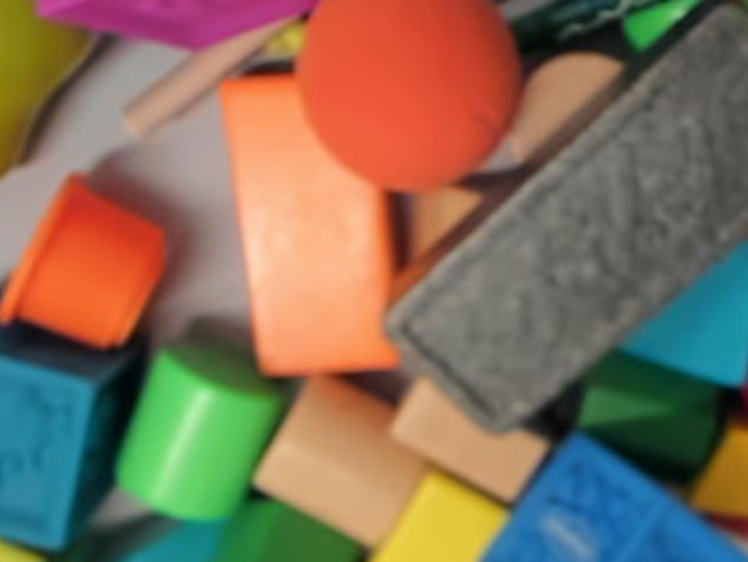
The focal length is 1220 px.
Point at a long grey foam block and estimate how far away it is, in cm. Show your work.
Position in the image: (711, 132)
Opposite edges: (550, 156), (671, 300)
Apparent span = √((671 − 550)² + (300 − 156)²) = 188 px
Actual span ≈ 5.0 cm
Depth = focal length × actual span ÷ apparent span = 1220 × 5.0 ÷ 188 = 32.4 cm
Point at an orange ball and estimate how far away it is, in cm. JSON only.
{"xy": [408, 71], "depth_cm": 29.7}
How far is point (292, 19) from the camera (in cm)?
34.8
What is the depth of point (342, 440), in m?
0.364
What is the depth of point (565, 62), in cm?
32.8
